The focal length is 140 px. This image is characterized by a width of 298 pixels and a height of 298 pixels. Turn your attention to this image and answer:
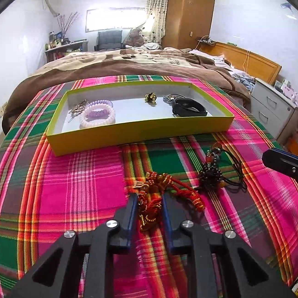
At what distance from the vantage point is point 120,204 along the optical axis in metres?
0.122

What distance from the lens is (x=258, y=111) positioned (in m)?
0.809

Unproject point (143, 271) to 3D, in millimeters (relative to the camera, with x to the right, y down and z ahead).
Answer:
(-4, 95, 79)

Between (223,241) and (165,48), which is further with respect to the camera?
(165,48)

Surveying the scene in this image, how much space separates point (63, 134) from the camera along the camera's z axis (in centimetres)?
13.5

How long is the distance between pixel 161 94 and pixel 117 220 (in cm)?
27.8

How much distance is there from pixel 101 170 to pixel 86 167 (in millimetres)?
20

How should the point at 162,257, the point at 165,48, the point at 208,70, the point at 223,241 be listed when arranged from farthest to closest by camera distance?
the point at 165,48
the point at 208,70
the point at 162,257
the point at 223,241

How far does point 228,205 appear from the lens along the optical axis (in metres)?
0.127

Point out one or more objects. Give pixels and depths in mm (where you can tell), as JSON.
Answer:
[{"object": "plaid cloth", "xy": [72, 183], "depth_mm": 131}, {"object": "black wristband", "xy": [189, 107]}, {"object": "small gold ornament", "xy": [151, 97], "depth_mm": 253}, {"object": "brown blanket", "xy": [128, 64], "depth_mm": 764}, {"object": "yellow tray", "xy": [128, 134], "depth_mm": 167}]

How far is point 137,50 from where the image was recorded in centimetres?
121.9

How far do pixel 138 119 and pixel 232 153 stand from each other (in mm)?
154

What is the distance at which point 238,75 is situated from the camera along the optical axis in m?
1.007

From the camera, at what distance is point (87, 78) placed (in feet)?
1.997

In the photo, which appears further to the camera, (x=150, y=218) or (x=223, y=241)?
(x=150, y=218)

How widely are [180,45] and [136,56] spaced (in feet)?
4.531

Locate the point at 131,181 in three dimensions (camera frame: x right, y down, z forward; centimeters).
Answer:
(-1.8, 3.4, 14.0)

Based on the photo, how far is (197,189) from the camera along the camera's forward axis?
0.136 meters
